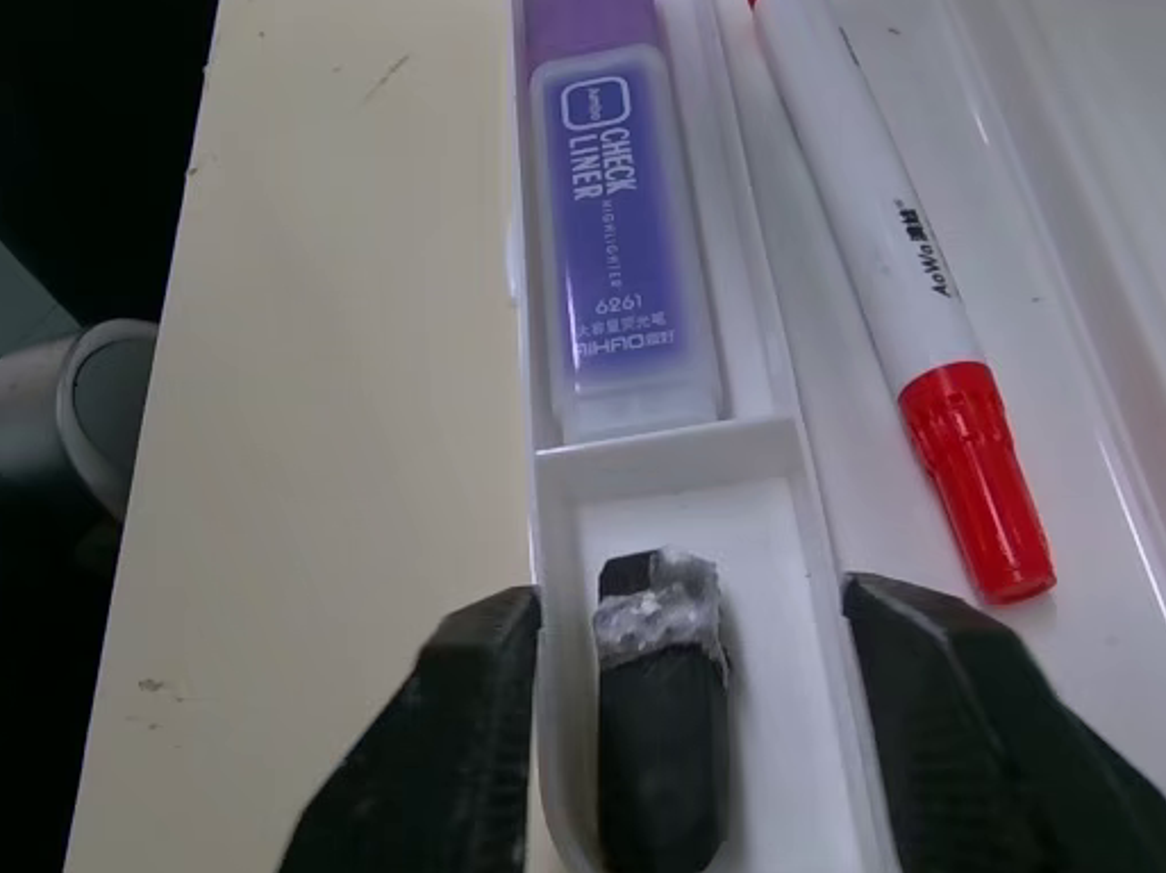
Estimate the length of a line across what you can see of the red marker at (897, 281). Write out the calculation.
Physical size ≈ 1.4 cm
Edge pixels: (857, 297), (944, 264)
Size in the image = √((944 - 857)² + (297 - 264)²) = 93 px
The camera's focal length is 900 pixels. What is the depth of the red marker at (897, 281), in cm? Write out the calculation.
Distance = focal length × physical size / size in the image = 900 × 1.4 / 93 = 13.5 cm
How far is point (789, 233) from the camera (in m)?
0.159
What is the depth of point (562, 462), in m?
0.137
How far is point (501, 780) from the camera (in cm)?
7.9
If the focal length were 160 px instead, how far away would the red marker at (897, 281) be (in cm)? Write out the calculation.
Distance = focal length × physical size / size in the image = 160 × 1.4 / 93 = 2.4 cm
